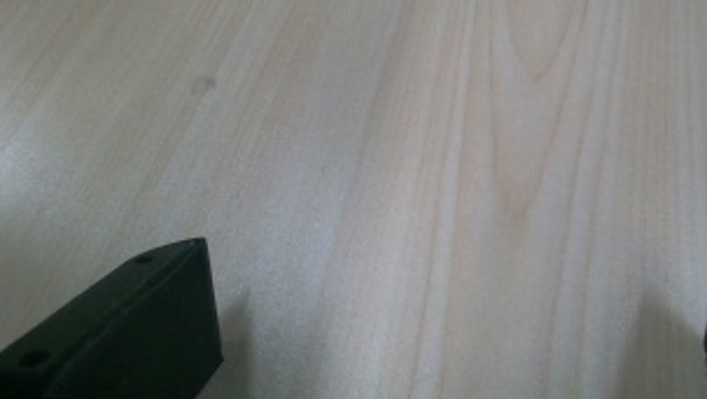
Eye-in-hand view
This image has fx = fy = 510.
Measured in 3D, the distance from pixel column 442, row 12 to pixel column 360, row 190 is 5.9 cm.
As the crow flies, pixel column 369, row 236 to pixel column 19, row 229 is 7.6 cm.
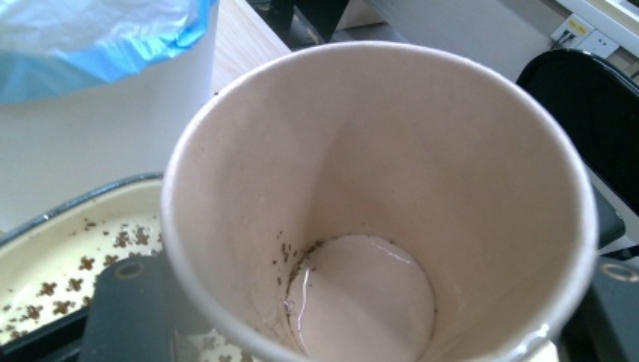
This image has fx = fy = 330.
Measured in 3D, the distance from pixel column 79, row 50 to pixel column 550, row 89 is 86.7 cm.
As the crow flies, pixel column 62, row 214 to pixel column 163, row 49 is 9.8 cm.
